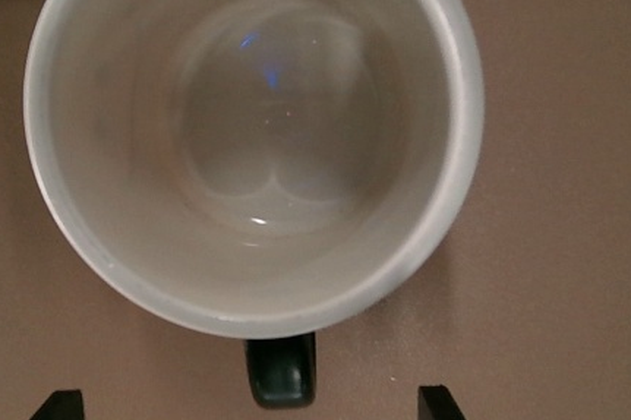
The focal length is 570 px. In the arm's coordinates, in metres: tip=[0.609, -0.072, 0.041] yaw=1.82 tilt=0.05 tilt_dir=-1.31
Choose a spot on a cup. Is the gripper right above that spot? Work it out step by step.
Cup: at (252, 85)
Spot straight below the gripper: (265, 339)
Gap right in the picture ≈ -0.003 m
Gap up in the picture ≈ 0.091 m
Picture right, in the arm's axes = (cos(yaw), sin(yaw)) = (cos(1.82), sin(1.82)) = (-0.247, 0.969)
Picture up, in the arm's axes = (-sin(yaw), cos(yaw)) = (-0.969, -0.247)
Move = gap right * picture right + gap up * picture up = -0.003 * (-0.247, 0.969) + 0.091 * (-0.969, -0.247) = (-0.087, -0.025) m
Goal = tip + move = (0.609, -0.072) + (-0.087, -0.025) = (0.522, -0.097) m
Distance to move = sqrt((-0.087)^2 + (-0.025)^2) = 0.091 m
Lined up (within 0.02 m)? 0.091 >= 0.02, so no
